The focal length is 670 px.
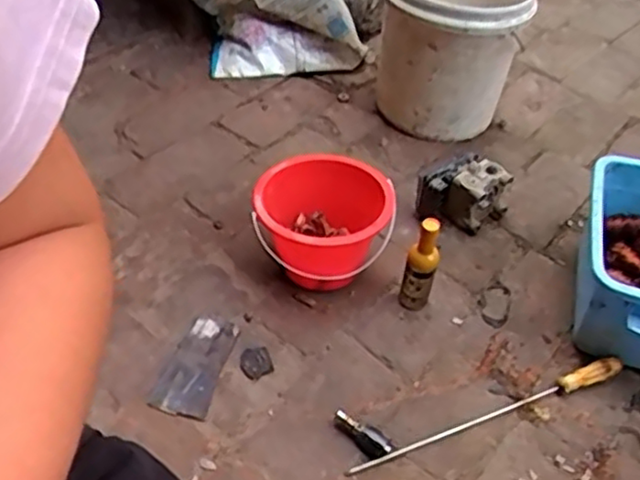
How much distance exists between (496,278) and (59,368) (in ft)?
2.700

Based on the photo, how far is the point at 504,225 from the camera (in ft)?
3.554

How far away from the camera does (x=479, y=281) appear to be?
100.0 cm

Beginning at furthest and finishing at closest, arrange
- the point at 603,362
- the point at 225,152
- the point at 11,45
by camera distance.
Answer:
the point at 225,152 > the point at 603,362 > the point at 11,45

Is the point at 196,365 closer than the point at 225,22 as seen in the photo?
Yes

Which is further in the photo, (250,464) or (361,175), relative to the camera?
(361,175)

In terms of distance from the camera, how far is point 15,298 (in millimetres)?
267

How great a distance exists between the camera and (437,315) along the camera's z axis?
0.953m

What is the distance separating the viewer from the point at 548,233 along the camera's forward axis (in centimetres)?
107.4

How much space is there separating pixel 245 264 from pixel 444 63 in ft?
1.598

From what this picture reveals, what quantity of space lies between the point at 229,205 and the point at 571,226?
1.829 ft

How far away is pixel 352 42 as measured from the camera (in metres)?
1.427

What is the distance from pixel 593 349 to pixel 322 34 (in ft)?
2.775

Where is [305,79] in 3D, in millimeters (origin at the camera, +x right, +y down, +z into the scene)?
(-30, -333, 1400)

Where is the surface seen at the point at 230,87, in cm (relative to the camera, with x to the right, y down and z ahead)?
(-17.7, -30.2, 135.1)

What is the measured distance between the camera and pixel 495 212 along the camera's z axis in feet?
3.557

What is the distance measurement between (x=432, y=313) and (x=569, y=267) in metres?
0.228

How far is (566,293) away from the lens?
0.958m

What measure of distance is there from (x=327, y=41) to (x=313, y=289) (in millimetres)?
646

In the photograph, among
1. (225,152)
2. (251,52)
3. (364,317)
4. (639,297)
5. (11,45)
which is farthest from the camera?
(251,52)

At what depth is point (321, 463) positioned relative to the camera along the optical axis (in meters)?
0.792

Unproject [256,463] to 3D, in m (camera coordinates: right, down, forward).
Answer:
(-0.073, 0.260, 0.792)
